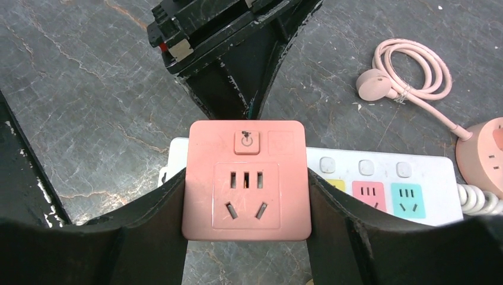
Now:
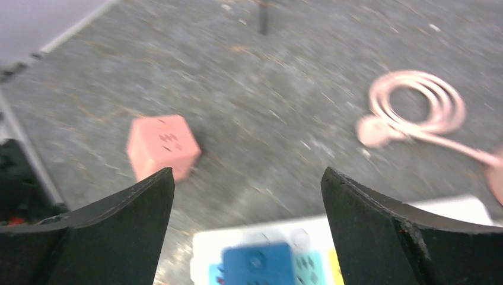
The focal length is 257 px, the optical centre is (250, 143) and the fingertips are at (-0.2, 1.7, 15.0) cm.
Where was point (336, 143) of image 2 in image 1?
[331, 89]
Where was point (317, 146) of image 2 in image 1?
[313, 88]
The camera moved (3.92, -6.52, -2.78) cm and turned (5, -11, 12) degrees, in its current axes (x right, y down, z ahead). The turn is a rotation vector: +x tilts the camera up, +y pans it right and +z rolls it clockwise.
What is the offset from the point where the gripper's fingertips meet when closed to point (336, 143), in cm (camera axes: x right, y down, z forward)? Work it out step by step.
In image 1: (331, 89)
Lens distortion: small
With the camera's turn undone = (331, 89) rotated by (-5, 11, -12) degrees = (375, 87)
Disparity in y = 87 − 143 = -56 px
Pixels from centre = 87 − 143 = -56 px
Depth = (focal length × move down − pixels from centre × move ahead) / disparity = (257 × (-6.52) − (-56) × (-2.78)) / (-56) = (-1675.64 − 155.68) / (-56) = -1831.32 / (-56) = 32.7 cm
Right of the camera = (x − centre x) × depth / focal length = (336 − 250) × 32.7 / 257 = 10.9 cm
Down from the camera = (y − centre y) × depth / focal length = (143 − 143) × 32.7 / 257 = 0.0 cm
From the fingertips = (right, down, depth) − fingertips = (10.9, 0.0, 32.7) − (-0.2, 1.7, 15.0) = (11.1, -1.7, 17.7) cm
Between the fingers? no
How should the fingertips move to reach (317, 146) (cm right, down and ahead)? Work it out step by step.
In image 1: (313, 88)
Lens distortion: small
With the camera's turn undone = (313, 88) rotated by (-5, 11, -12) degrees = (355, 91)
Disparity in y = 91 − 146 = -55 px
Pixels from centre = 91 − 143 = -52 px
Depth = (focal length × move down − pixels from centre × move ahead) / disparity = (257 × (-6.52) − (-52) × (-2.78)) / (-55) = (-1675.64 − 144.56) / (-55) = -1820.2 / (-55) = 33.1 cm
Right of the camera = (x − centre x) × depth / focal length = (317 − 250) × 33.1 / 257 = 8.6 cm
Down from the camera = (y − centre y) × depth / focal length = (146 − 143) × 33.1 / 257 = 0.4 cm
From the fingertips = (right, down, depth) − fingertips = (8.6, 0.4, 33.1) − (-0.2, 1.7, 15.0) = (8.8, -1.3, 18.1) cm
Between the fingers? no
